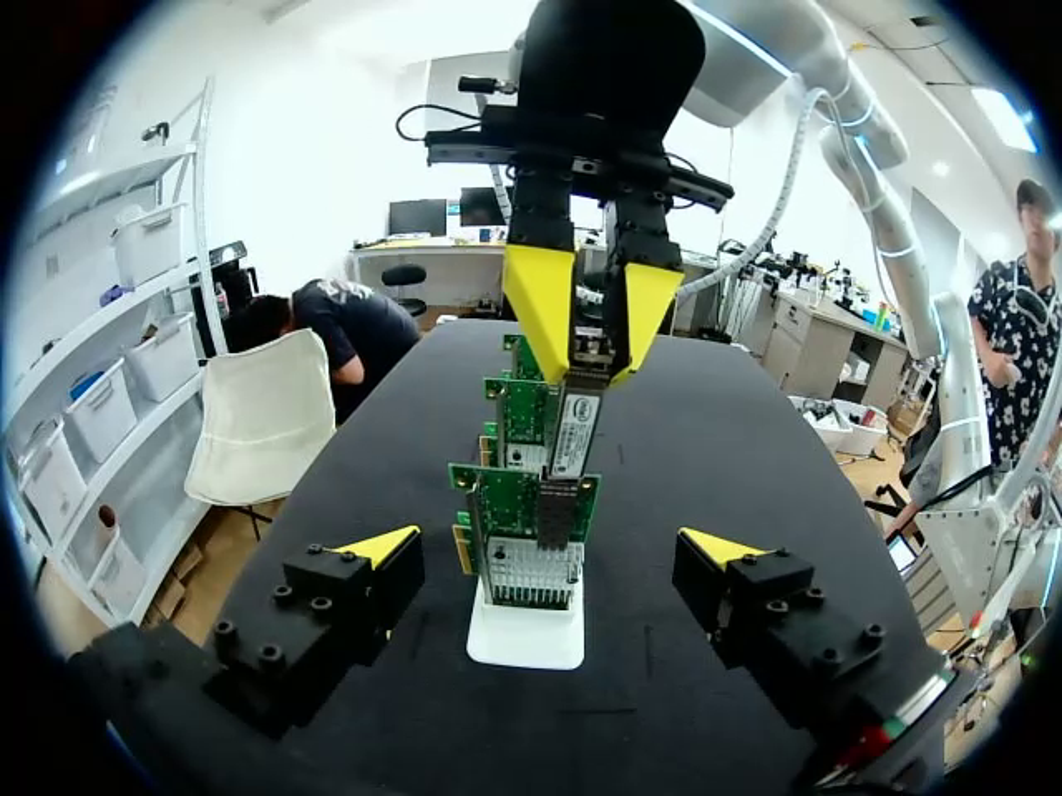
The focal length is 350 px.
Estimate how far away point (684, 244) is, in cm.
253.0
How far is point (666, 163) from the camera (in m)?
0.135
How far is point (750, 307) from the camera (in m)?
2.127
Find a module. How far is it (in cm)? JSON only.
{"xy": [521, 531], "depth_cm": 16.6}
